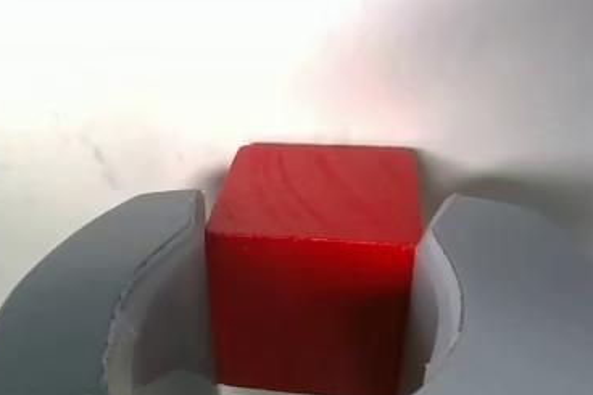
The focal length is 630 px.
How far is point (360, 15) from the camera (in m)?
0.131
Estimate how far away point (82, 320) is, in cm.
8.7
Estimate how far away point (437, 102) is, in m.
0.137
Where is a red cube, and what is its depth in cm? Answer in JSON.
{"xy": [311, 273], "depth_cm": 11.3}
